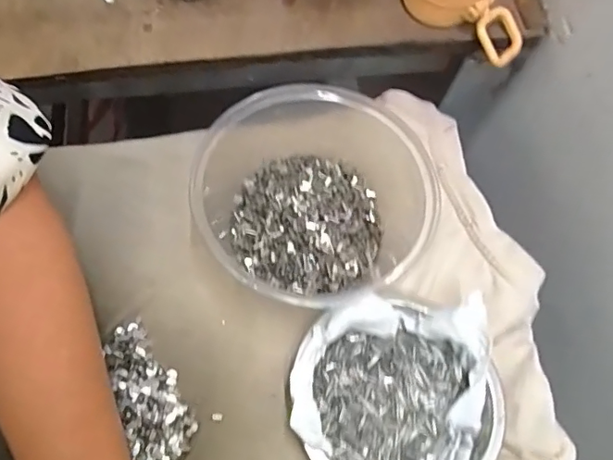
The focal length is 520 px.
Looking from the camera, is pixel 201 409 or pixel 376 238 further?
pixel 376 238

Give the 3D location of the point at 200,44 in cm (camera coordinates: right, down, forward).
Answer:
(-8.2, -14.2, 39.2)

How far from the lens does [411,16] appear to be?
0.422 metres

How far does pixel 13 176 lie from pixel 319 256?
18.8 cm

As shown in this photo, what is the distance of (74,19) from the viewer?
38.8cm

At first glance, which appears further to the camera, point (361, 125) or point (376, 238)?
point (361, 125)

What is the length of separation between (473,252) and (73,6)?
35.6cm

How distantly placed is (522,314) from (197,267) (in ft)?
0.721

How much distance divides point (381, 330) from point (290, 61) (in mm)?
224

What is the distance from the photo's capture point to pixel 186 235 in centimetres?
35.7

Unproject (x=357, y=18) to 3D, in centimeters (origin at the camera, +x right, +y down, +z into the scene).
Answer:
(3.9, -16.7, 41.9)

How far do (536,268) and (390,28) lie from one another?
0.210m

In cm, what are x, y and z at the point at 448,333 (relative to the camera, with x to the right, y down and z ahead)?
(8.5, 6.4, 32.8)

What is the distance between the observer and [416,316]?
0.343 m

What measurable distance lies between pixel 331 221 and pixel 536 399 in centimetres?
16.5

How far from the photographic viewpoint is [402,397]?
328 millimetres

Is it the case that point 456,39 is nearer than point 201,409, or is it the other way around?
point 201,409

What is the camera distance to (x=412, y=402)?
328 mm

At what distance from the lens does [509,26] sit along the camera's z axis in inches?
16.36

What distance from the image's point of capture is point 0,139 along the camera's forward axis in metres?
0.233

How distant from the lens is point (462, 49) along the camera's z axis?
432mm

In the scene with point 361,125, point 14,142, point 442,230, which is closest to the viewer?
point 14,142

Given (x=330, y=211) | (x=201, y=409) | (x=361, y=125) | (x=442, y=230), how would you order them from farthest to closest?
1. (x=361, y=125)
2. (x=442, y=230)
3. (x=330, y=211)
4. (x=201, y=409)
